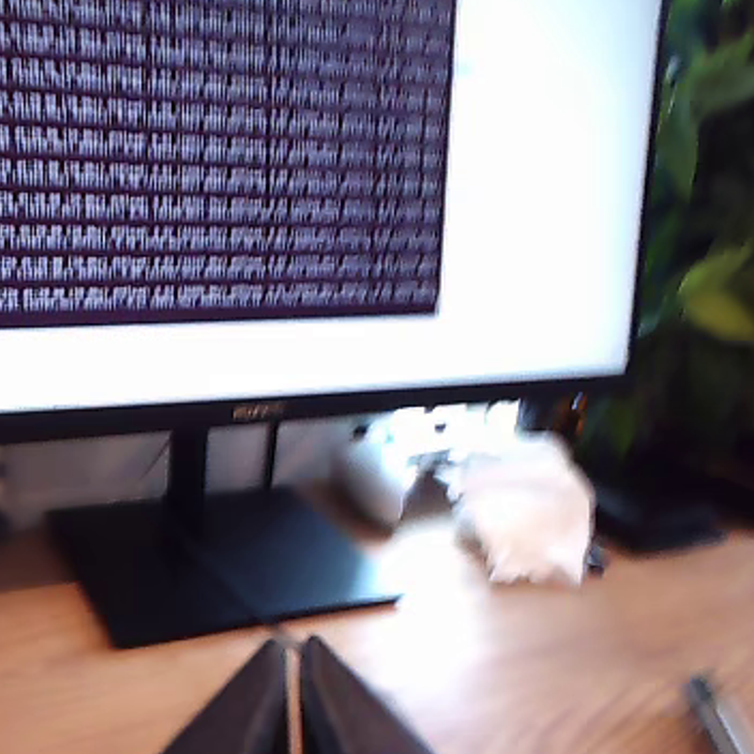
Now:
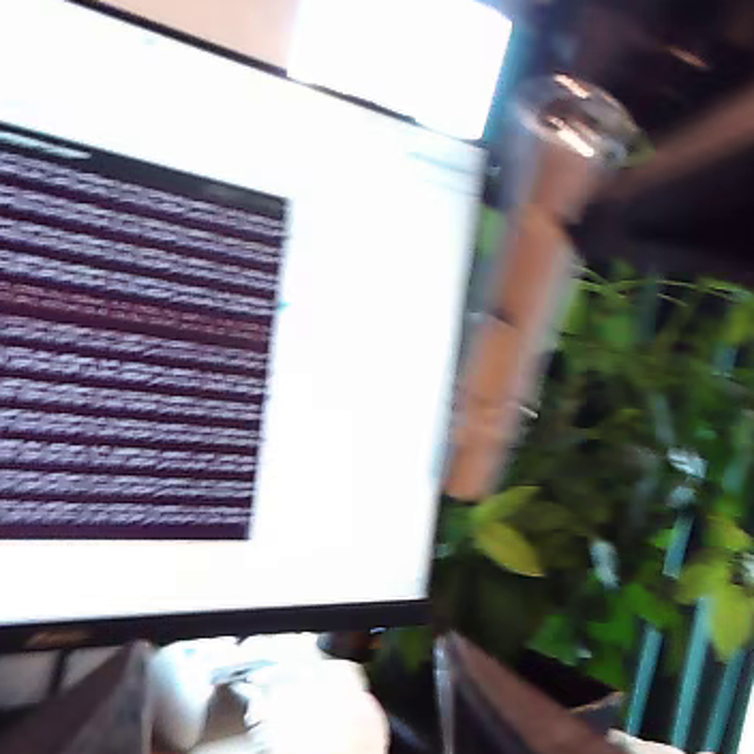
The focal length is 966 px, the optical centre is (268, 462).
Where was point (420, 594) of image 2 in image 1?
[621, 367]
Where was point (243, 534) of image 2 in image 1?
[431, 308]
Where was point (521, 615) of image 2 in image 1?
[740, 390]
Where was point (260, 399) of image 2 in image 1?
[439, 171]
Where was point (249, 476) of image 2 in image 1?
[433, 249]
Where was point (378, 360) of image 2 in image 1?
[566, 117]
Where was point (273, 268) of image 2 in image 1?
[443, 31]
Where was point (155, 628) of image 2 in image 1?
[350, 402]
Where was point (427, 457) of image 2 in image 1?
[625, 219]
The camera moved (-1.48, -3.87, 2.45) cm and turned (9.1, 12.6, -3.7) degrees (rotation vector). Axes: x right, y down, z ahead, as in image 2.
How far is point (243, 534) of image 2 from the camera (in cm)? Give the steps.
Same point in image 1: (431, 308)
Lens distortion: small
With the camera's turn undone = (431, 308) rotated by (-9.1, -12.6, 3.7) degrees = (220, 468)
Parallax in y = 468 - 534 = -66 px
Pixels from centre = 468 - 462 = 6 px
Depth = (focal length * move down - pixels from centre * move ahead) / parallax = (966 * (-3.87) - 6 * 2.45) / (-66) = (-3738.42 - 14.7) / (-66) = -3753.12 / (-66) = 56.9 cm
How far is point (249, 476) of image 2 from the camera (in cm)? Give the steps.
Same point in image 1: (433, 249)
Lens distortion: small
With the camera's turn undone = (433, 249) rotated by (-9.1, -12.6, 3.7) degrees = (225, 412)
Parallax in y = 412 - 476 = -64 px
Pixels from centre = 412 - 462 = -50 px
Depth = (focal length * move down - pixels from centre * move ahead) / parallax = (966 * (-3.87) - (-50) * 2.45) / (-64) = (-3738.42 - (-122.5)) / (-64) = -3615.92 / (-64) = 56.5 cm
